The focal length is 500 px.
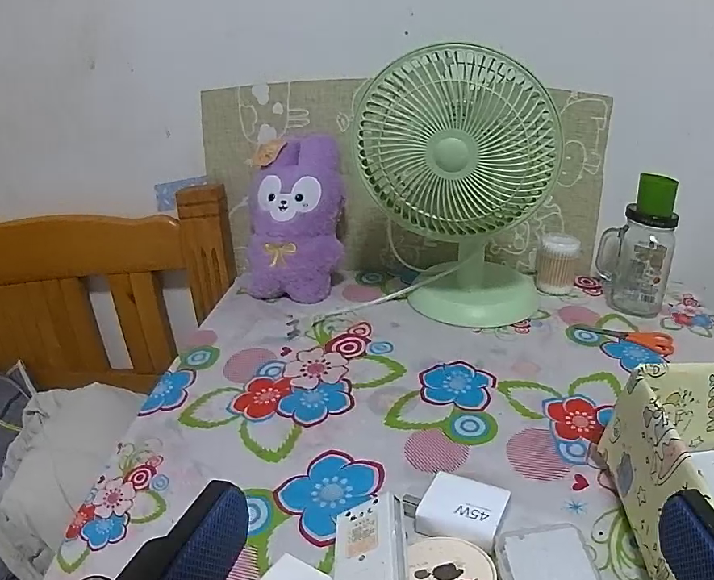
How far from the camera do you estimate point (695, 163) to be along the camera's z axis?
2.044 ft

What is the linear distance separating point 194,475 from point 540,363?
0.363 m

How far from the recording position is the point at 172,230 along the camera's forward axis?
0.718m

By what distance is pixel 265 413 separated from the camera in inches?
17.79

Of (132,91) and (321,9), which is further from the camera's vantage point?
(132,91)

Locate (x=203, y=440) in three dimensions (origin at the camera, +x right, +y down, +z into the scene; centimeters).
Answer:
(-14.2, 13.0, 41.8)

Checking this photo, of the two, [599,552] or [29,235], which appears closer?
[599,552]

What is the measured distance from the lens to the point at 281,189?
64.7 cm

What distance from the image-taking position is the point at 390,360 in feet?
1.719

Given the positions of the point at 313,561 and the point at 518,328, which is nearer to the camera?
the point at 313,561

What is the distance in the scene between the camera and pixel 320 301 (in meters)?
0.662

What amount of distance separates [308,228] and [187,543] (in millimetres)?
569

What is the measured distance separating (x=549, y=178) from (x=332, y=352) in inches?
11.62

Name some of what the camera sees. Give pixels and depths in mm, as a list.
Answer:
- green lid (657, 194): 524 mm
- flowered table (365, 393): 473 mm

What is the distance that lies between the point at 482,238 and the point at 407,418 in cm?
22.0

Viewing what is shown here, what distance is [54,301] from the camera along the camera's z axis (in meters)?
0.799

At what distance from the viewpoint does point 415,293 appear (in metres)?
0.639

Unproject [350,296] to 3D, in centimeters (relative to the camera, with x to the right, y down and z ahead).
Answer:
(-0.9, 0.9, 67.0)
